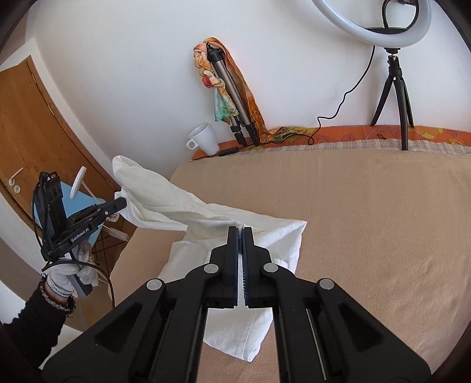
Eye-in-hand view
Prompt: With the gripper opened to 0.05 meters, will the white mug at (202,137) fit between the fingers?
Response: No

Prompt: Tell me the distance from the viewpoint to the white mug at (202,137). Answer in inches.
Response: 22.2 inches

